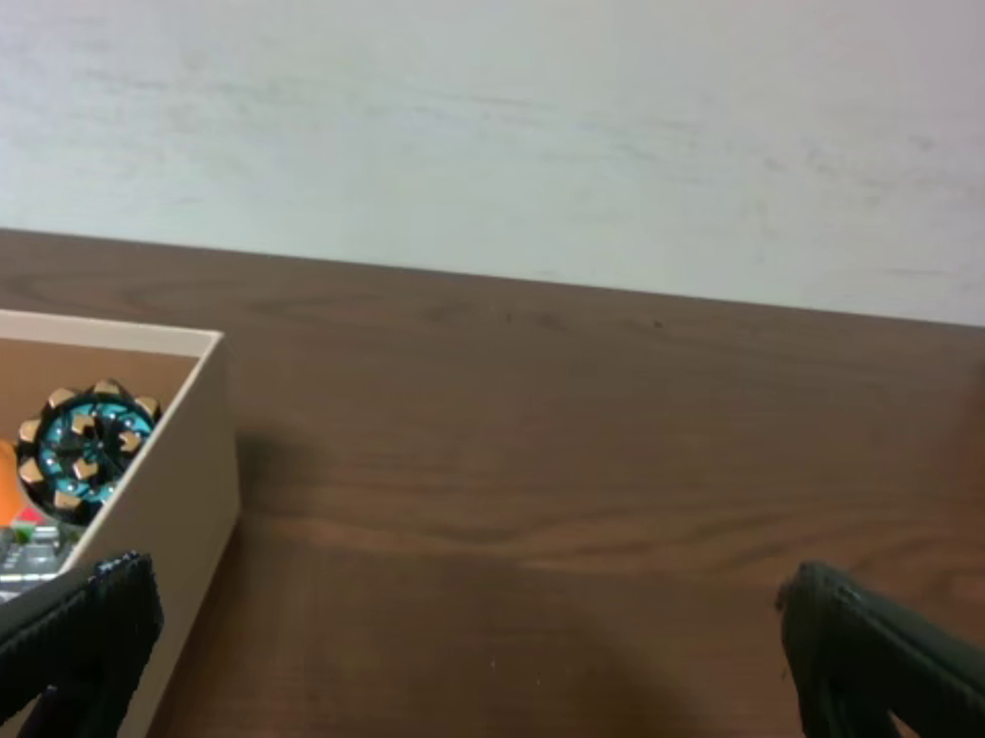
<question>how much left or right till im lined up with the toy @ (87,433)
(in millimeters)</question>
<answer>Estimate: 128mm to the left.</answer>
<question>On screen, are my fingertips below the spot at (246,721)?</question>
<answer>No.</answer>
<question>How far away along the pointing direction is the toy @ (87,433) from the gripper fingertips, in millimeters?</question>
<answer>Looks like 122mm.</answer>
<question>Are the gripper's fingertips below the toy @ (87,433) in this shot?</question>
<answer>Yes.</answer>
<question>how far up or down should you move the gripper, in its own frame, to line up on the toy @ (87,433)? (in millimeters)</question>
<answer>It's 43mm down in the gripper's frame.</answer>
